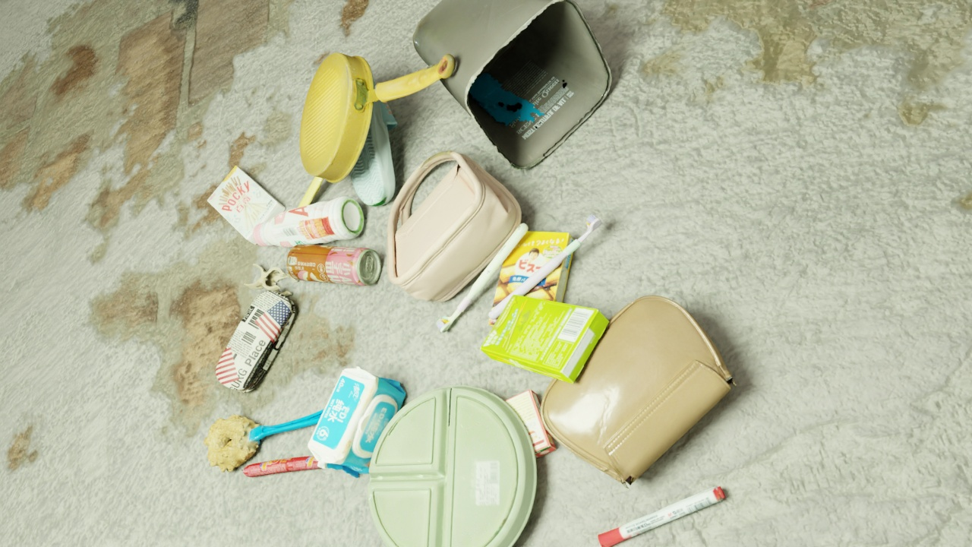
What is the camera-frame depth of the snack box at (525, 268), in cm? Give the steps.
Edge pixels: (495, 304), (575, 240)
Real size parallel to the image plane ≈ 13.7 cm
Size in the image = √((575 - 495)² + (304 - 240)²) = 102 px
Focal length ≈ 700 px
Distance from the camera = focal length · real size / size in the image = 700 · 13.7 / 102 = 94.0 cm
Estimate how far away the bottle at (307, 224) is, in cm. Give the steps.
Edge pixels: (249, 236), (364, 216)
Real size parallel to the image plane ≈ 18.9 cm
Size in the image = √((364 - 249)² + (236 - 216)²) = 117 px
Distance from the camera = focal length · real size / size in the image = 700 · 18.9 / 117 = 113.1 cm
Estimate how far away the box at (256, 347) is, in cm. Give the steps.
Edge pixels: (283, 293), (230, 389)
Real size parallel to the image plane ≈ 16.8 cm
Size in the image = √((283 - 230)² + (389 - 293)²) = 110 px
Distance from the camera = focal length · real size / size in the image = 700 · 16.8 / 110 = 106.9 cm
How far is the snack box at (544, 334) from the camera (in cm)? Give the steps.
Edge pixels: (497, 319), (594, 349)
Real size parallel to the image plane ≈ 11.9 cm
Size in the image = √((594 - 497)² + (349 - 319)²) = 102 px
Distance from the camera = focal length · real size / size in the image = 700 · 11.9 / 102 = 81.7 cm
